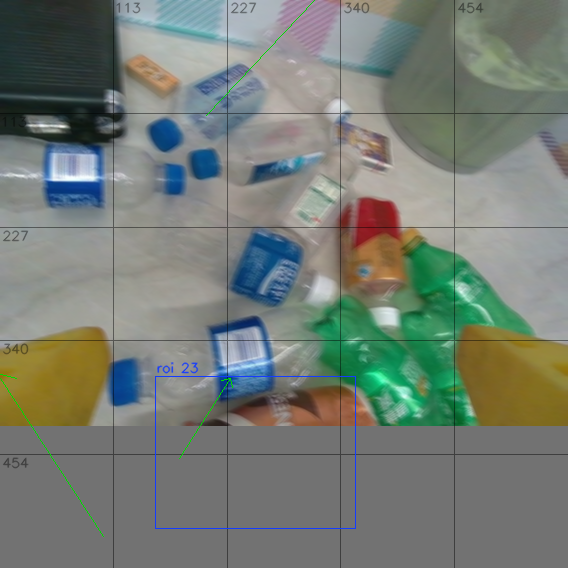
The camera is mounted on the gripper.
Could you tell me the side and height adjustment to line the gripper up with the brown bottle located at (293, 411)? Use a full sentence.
To point right at the brown bottle located at (293, 411), I need to shift 1.0 centimetres to the right and 16.0 centimetres down.

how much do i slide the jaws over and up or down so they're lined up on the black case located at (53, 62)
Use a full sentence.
Pointing the fingers straight at the black case located at (53, 62) calls for a shift of 20.5 centimetres to the left and 5.9 centimetres up.

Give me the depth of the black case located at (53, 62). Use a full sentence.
Looking through the camera, the black case located at (53, 62) is about 31.3 centimetres away.

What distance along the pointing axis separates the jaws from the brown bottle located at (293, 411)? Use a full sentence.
To be level with the brown bottle located at (293, 411), the gripper must still advance 9.1 centimetres.

